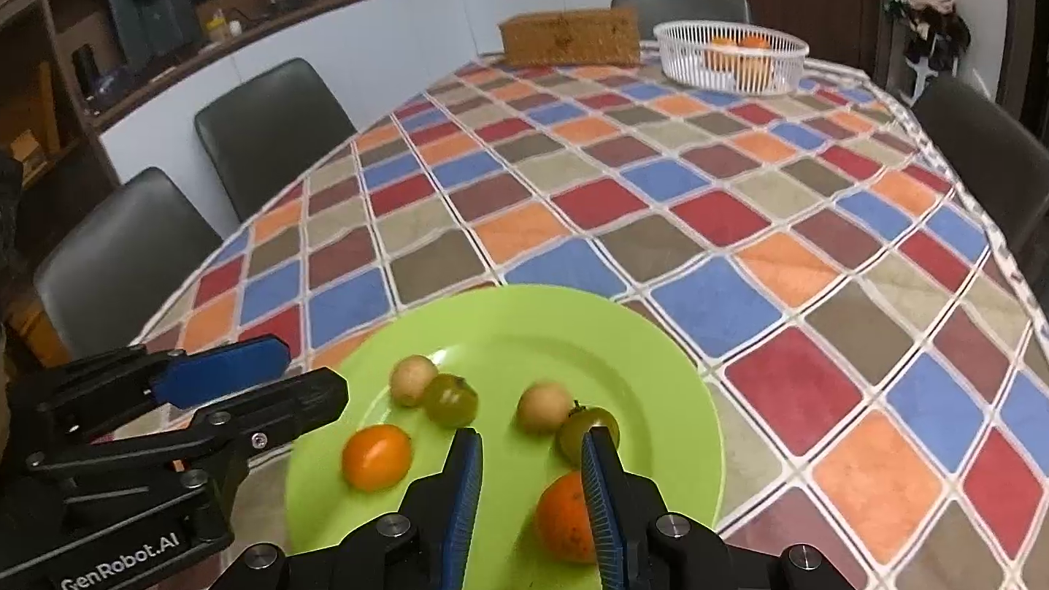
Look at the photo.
Would the white basket at (750,71) need to be nudged right or left to be horizontally centred in the image? Answer: left
In this photo, with respect to the white basket at (750,71), does the green fruit at (450,401) appear left or right? Answer: left
Locate the small orange at (377,456) first; is the white basket at (750,71) on its left or right side in the image? Answer: right
i need to know: does the white basket at (750,71) go farther from the camera or closer to the camera when it's moved to the small orange at (377,456)? Answer: closer
The white basket at (750,71) stays put while the green fruit at (450,401) is moved to it. Is that move closer to the camera or farther from the camera? Answer: farther
Would the green fruit at (450,401) turn out narrow enough for fingers spreading to 1.3 cm? (yes/no) Answer: no
